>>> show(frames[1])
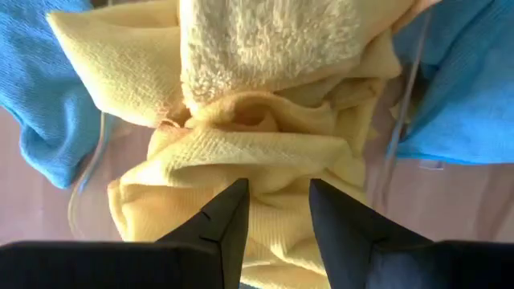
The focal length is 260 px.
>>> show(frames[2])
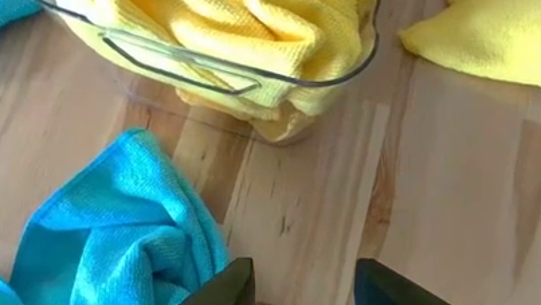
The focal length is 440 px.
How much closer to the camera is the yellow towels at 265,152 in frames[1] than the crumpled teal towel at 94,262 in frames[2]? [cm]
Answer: 12.4 cm
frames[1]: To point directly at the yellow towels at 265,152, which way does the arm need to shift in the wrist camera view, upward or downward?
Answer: up
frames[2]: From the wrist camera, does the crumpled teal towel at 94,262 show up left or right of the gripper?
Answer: left
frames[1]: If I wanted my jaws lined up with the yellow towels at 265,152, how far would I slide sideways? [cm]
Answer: left 0.7 cm
